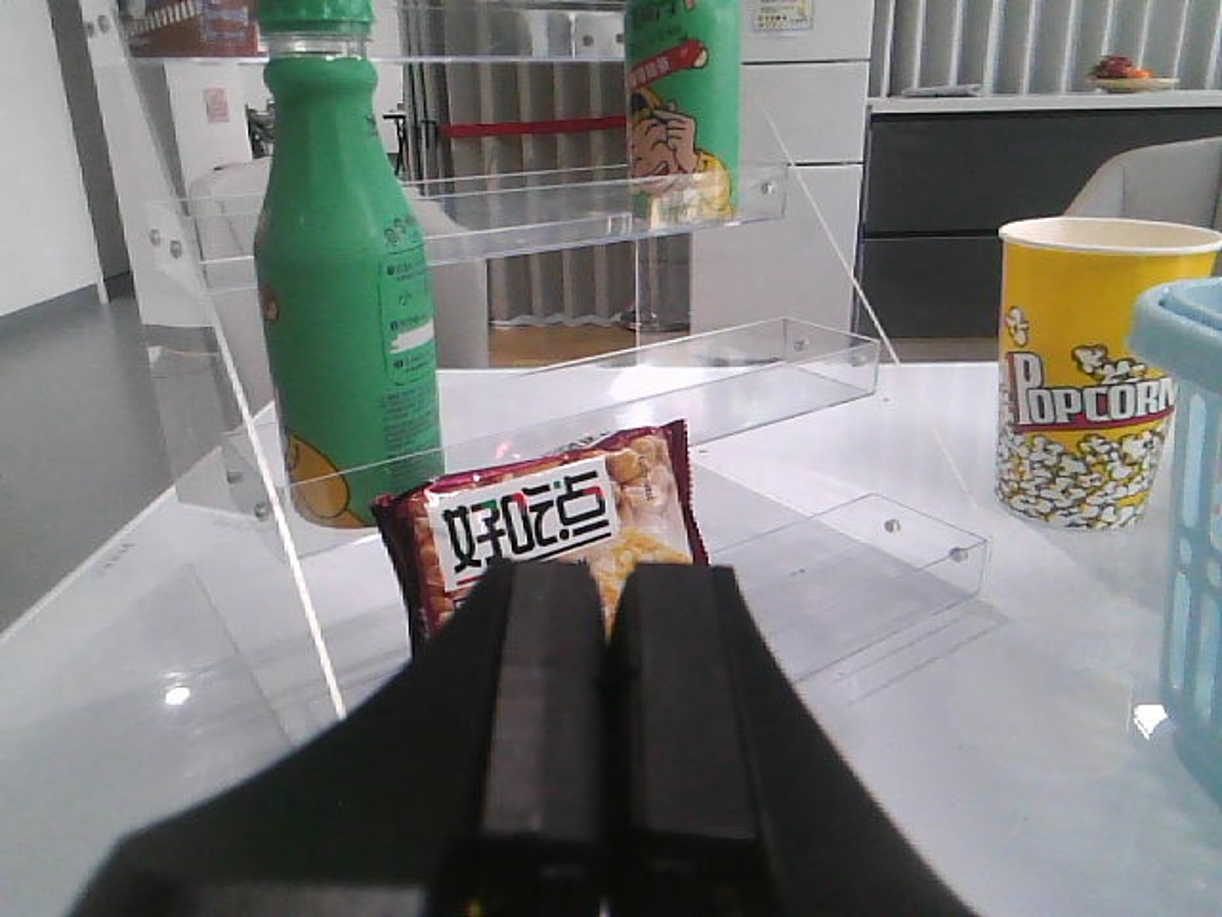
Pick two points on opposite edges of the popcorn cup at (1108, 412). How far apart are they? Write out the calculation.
True size ~ 19.7 cm
Edge pixels: (1107, 528), (1110, 219)
Size in the image = sqrt((1110 - 1107)**2 + (528 - 219)**2) = 309 px
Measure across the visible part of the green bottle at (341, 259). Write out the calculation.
True size ~ 6.3 cm
Edge pixels: (256, 271), (422, 248)
Size in the image = sqrt((422 - 256)**2 + (271 - 248)**2) = 168 px
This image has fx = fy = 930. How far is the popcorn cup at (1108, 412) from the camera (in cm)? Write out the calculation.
Distance = focal length * true size / size in the image = 930 * 19.7 / 309 = 59.3 cm
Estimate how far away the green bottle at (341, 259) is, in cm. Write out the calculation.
Distance = focal length * true size / size in the image = 930 * 6.3 / 168 = 34.9 cm
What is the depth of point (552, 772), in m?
0.077
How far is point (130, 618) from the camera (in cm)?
51.9
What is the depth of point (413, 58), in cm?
50.6
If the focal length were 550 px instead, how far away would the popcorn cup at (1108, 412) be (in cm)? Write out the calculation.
Distance = focal length * true size / size in the image = 550 * 19.7 / 309 = 35.1 cm
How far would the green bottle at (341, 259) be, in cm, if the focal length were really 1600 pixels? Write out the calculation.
Distance = focal length * true size / size in the image = 1600 * 6.3 / 168 = 60.0 cm
